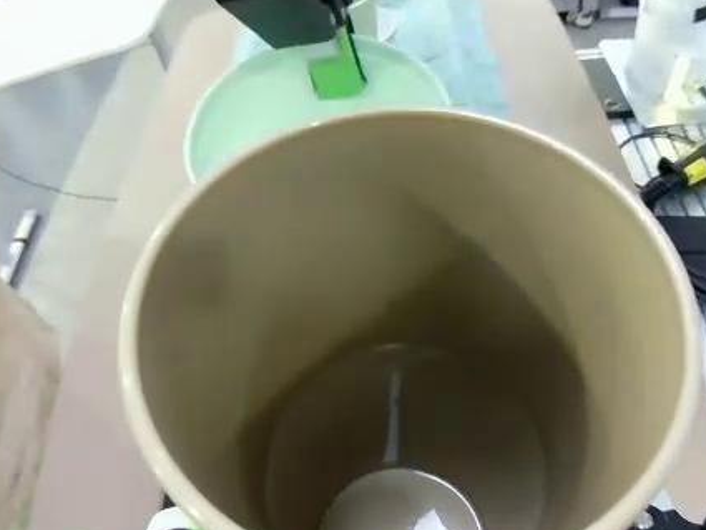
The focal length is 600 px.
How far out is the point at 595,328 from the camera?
0.388 ft

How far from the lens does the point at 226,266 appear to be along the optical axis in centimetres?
12.2

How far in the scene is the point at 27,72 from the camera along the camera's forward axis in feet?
3.501

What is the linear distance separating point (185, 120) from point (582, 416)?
750 millimetres

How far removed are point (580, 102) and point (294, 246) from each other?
2.092ft

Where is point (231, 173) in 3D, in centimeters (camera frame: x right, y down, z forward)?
(-2.3, -1.7, 11.3)

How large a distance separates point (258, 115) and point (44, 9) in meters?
1.336

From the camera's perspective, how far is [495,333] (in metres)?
0.151

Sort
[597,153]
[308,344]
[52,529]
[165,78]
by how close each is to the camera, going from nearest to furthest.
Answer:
1. [308,344]
2. [52,529]
3. [597,153]
4. [165,78]

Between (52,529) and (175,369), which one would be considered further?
(52,529)

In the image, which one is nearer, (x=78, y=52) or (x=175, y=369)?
(x=175, y=369)

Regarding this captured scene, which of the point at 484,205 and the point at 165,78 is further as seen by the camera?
the point at 165,78

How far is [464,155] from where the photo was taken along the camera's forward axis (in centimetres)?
12.2

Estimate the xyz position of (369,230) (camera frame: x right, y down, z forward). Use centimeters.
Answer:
(0.4, -0.8, 14.0)

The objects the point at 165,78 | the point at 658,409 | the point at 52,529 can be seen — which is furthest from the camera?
the point at 165,78

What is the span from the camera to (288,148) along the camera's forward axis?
0.390 feet

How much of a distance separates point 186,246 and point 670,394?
8.7 centimetres

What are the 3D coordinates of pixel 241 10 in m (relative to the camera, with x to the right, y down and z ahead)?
(-0.040, -0.090, 0.199)

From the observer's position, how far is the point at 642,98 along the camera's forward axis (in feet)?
2.807

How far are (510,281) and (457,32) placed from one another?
0.709 m

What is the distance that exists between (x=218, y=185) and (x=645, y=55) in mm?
908

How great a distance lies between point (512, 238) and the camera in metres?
0.130

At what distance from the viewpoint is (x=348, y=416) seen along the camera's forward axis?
17.2 centimetres
